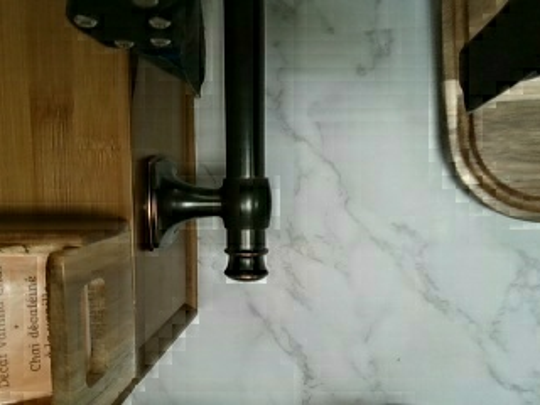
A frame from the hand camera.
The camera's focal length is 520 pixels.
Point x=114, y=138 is 0.127 meters above the countertop.
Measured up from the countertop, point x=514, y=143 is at 0.016 meters.
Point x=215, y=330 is 0.000 meters above the countertop.
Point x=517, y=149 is 0.016 meters above the countertop.
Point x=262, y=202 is 0.081 meters above the countertop.
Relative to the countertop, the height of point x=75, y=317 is 0.183 meters.
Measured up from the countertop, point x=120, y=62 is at 0.127 meters.
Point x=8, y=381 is 0.170 meters above the countertop.
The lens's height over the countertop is 0.353 meters.
